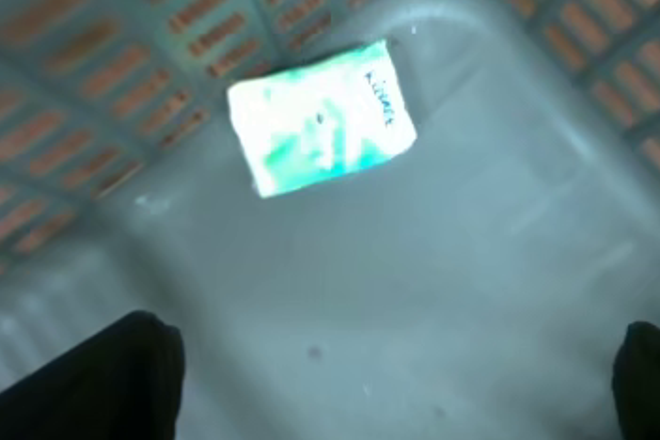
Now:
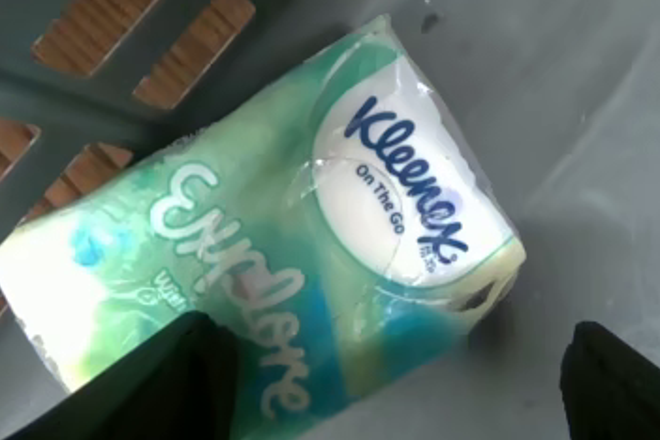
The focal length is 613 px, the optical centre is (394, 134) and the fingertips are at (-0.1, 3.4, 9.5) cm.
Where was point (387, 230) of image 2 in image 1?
[373, 111]
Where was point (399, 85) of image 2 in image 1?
[384, 66]
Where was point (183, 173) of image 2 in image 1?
[307, 78]
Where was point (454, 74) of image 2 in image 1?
[401, 67]
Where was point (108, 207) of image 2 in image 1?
[277, 83]
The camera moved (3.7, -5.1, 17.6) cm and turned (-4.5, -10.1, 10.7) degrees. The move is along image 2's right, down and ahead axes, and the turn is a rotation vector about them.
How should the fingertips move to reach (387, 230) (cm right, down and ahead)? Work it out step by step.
In image 1: (373, 111)
Lens distortion: small
With the camera's turn undone = (373, 111) rotated by (4.5, 10.1, -10.7) degrees = (473, 56)
Parallax in y = 56 - 230 = -174 px
Pixels from centre = 56 - 134 = -78 px
Depth = (focal length * move down - pixels from centre * move ahead) / parallax = (613 * (-5.1) - (-78) * 17.6) / (-174) = (-3126.3 - (-1372.8)) / (-174) = -1753.5 / (-174) = 10.1 cm
Right of the camera = (x - centre x) * depth / focal length = (387 - 394) * 10.1 / 613 = -0.1 cm
Down from the camera = (y - centre y) * depth / focal length = (230 - 134) * 10.1 / 613 = 1.6 cm
From the fingertips = (right, down, depth) - fingertips = (-0.1, 1.6, 10.1) - (-0.1, 3.4, 9.5) = (0.0, -1.8, 0.6) cm
Is that point where the fingertips would close? maybe
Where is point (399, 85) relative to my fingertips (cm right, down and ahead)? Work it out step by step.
In image 1: (384, 66)
Lens distortion: small
With the camera's turn undone = (384, 66) rotated by (4.5, 10.1, -10.7) degrees = (475, 9)
Parallax in x = 475 - 399 = 76 px
Pixels from centre = 475 - 394 = 81 px
Depth = (focal length * move right - pixels from centre * move ahead) / parallax = (613 * 3.7 - 81 * 17.6) / 76 = (2268.1 - 1425.6) / 76 = 842.5 / 76 = 11.1 cm
Right of the camera = (x - centre x) * depth / focal length = (399 - 394) * 11.1 / 613 = 0.1 cm
Down from the camera = (y - centre y) * depth / focal length = (85 - 134) * 11.1 / 613 = -0.9 cm
From the fingertips = (right, down, depth) - fingertips = (0.1, -0.9, 11.1) - (-0.1, 3.4, 9.5) = (0.2, -4.3, 1.6) cm
Is that point where the fingertips would close? no
